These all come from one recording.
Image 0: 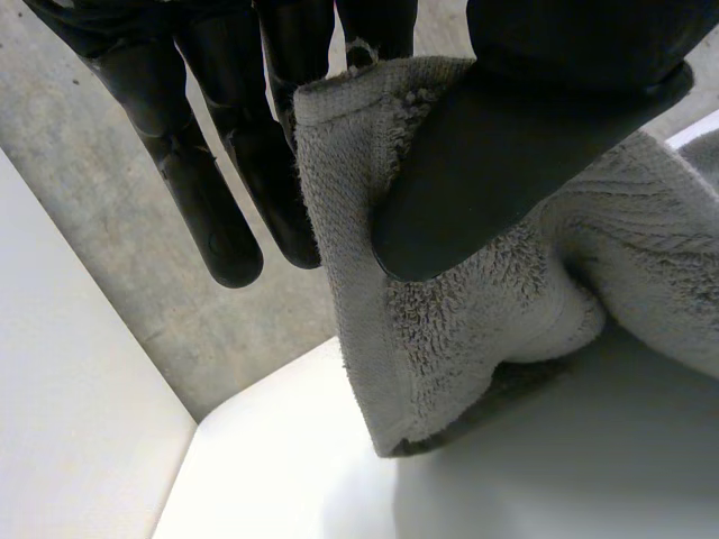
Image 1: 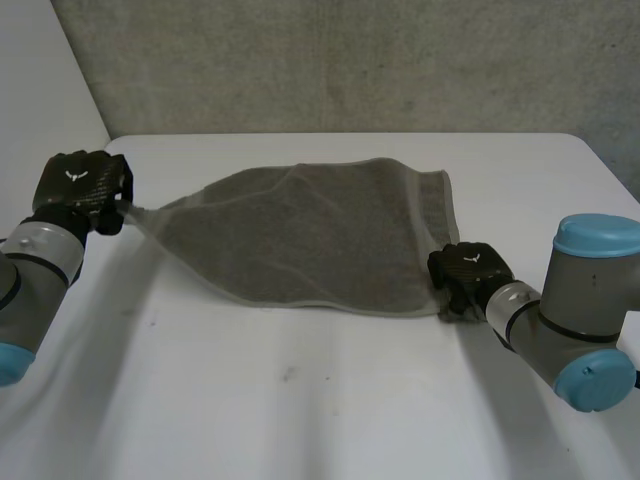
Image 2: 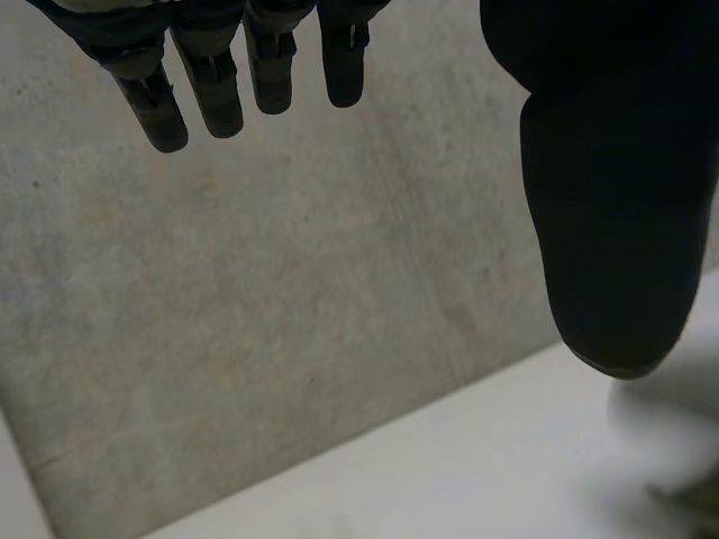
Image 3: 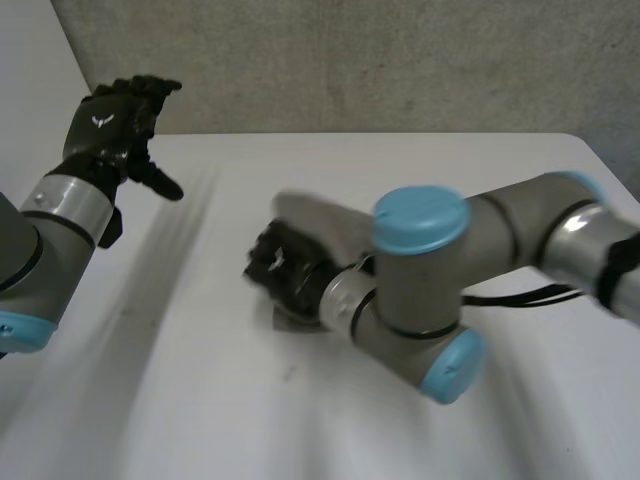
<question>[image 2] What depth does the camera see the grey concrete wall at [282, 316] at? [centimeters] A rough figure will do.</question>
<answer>62</answer>
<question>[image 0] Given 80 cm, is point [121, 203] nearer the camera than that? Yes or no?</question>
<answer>yes</answer>
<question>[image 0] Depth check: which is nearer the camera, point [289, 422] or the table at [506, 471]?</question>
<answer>table at [506, 471]</answer>
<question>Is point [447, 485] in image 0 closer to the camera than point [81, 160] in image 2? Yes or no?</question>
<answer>yes</answer>
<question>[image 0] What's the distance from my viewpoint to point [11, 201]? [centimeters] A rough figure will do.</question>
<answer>52</answer>
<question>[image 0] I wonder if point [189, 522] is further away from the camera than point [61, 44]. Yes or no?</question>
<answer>no</answer>
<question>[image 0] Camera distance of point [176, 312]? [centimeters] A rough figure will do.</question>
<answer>63</answer>
